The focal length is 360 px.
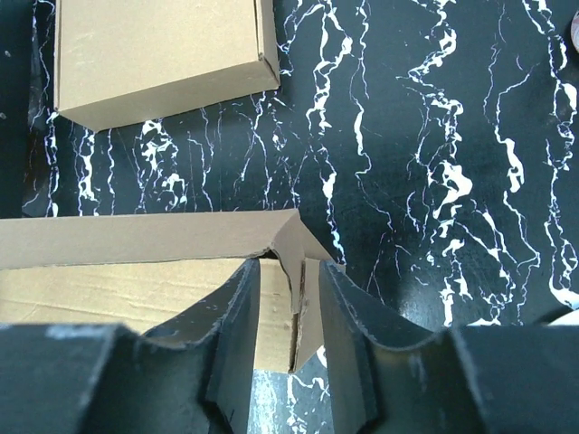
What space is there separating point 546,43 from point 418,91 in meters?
0.125

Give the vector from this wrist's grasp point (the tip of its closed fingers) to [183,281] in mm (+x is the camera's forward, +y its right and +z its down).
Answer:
(56, -62, 16)

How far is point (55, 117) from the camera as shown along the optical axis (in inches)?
19.42

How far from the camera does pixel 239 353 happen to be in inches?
3.49

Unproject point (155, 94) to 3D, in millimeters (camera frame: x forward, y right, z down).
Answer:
(394, -154, -141)

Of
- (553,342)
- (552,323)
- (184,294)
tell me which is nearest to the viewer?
(553,342)

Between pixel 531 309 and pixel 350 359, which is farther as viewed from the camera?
pixel 531 309

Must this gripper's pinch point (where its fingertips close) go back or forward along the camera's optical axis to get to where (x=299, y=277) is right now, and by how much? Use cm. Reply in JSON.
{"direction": "forward", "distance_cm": 4.1}

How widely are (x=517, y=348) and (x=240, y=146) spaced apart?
40.0 cm

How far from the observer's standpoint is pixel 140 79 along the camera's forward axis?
38.6cm

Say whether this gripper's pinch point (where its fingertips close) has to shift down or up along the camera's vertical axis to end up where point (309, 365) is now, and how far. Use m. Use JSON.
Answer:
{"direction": "down", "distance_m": 0.126}

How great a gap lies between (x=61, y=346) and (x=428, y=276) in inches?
13.54

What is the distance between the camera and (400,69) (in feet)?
1.232

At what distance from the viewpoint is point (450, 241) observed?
1.110ft

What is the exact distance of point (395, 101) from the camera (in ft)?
1.219

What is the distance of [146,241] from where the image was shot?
19.7 cm

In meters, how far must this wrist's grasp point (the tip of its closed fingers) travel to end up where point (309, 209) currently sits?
0.233

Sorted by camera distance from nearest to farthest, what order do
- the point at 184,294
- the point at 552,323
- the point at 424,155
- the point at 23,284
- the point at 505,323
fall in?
1. the point at 184,294
2. the point at 23,284
3. the point at 552,323
4. the point at 505,323
5. the point at 424,155

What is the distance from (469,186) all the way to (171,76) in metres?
0.326

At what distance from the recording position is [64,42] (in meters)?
0.424

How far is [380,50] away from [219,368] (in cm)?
39.9

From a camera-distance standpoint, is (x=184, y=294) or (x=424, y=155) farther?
(x=424, y=155)

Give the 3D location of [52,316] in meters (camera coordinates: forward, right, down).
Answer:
(0.228, -0.156, 0.063)

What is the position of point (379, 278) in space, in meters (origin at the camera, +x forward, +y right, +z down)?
(0.350, 0.085, 0.057)

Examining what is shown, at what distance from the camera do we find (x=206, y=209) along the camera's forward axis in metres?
0.409

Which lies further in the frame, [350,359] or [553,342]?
[350,359]

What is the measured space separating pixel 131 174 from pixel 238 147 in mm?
147
